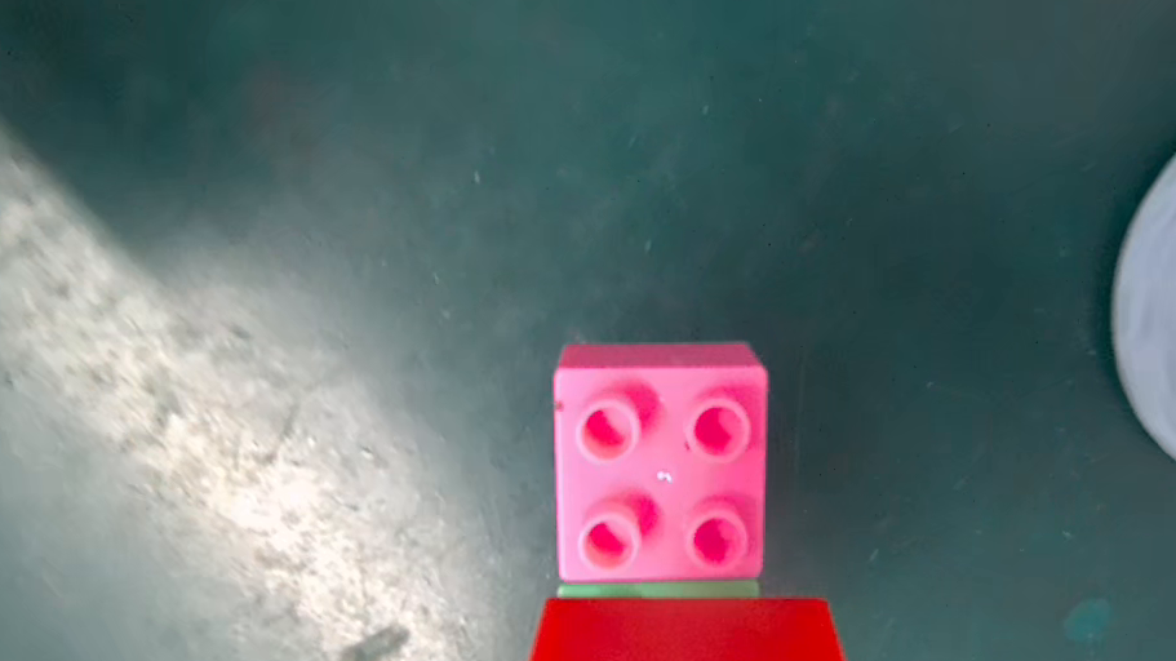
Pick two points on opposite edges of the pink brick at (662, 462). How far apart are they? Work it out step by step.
True size ≈ 2.3 cm
Opposite edges: (557, 464), (766, 462)
Apparent size = √((766 - 557)² + (464 - 462)²) = 209 px
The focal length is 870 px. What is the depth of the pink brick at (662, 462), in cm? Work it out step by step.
Distance from the camera = focal length · true size / apparent size = 870 · 2.3 / 209 = 9.6 cm
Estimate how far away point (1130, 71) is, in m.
0.227
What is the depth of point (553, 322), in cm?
22.9
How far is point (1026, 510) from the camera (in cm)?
24.7
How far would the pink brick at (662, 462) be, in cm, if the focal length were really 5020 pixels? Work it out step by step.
Distance from the camera = focal length · true size / apparent size = 5020 · 2.3 / 209 = 55.2 cm
